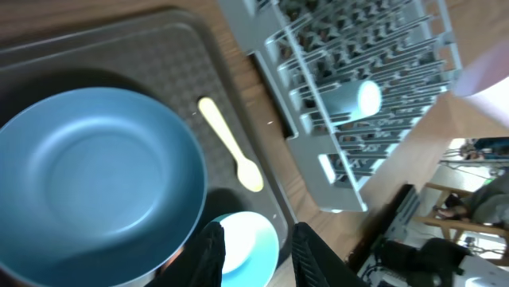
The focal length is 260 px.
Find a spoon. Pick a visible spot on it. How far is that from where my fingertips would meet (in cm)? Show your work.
Where the fingertips would meet: at (253, 235), depth ≈ 9.5 cm
Spoon: at (250, 178), depth ≈ 39.9 cm
Ahead = object depth − fingertip depth = 39.9 − 9.5 = 30.4 cm
Right of the fingertips ≈ -0.9 cm
Down from the fingertips ≈ 1.9 cm
Distance = √(ahead² + right² + down²) = √(30.4² + (-0.9)² + 1.9²) = 30.5 cm
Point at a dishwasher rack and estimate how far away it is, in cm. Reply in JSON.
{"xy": [394, 37], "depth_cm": 55.8}
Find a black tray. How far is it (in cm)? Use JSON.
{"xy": [151, 54], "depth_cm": 33.6}
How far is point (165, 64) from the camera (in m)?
0.344
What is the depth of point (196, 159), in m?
0.315
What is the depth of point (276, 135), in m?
0.438
